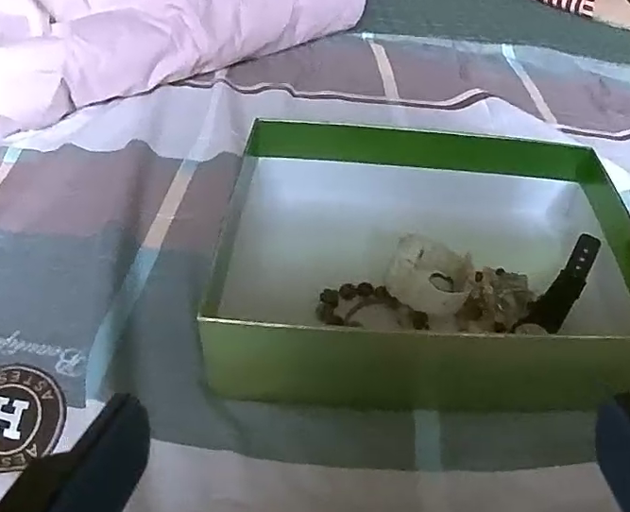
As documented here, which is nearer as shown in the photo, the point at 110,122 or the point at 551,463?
the point at 551,463

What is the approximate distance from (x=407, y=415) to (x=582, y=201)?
23.6 cm

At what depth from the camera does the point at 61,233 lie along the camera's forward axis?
435 mm

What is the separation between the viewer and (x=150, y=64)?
584mm

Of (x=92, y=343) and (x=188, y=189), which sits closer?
(x=92, y=343)

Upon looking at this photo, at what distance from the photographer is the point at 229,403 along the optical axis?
33.1cm

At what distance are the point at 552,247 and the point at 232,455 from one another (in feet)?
0.975

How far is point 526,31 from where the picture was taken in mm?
838

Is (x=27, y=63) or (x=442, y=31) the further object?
(x=442, y=31)

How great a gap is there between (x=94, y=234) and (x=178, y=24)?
0.285 metres

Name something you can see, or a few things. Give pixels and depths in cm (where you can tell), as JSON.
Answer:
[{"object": "black strap", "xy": [567, 278], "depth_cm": 37.4}, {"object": "pink pillow", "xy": [143, 4], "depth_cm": 58.6}, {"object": "dark bead bracelet", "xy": [355, 300]}, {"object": "green open box", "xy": [435, 368], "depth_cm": 30.2}]

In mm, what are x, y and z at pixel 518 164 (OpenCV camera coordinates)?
(163, -74, 445)

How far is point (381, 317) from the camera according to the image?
1.245 feet

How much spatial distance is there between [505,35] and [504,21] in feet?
0.220

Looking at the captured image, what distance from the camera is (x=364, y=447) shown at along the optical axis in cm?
31.3

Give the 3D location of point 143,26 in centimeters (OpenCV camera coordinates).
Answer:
(-18.9, -24.3, 57.3)

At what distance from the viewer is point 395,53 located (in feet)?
2.363

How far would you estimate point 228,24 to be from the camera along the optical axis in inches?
24.45
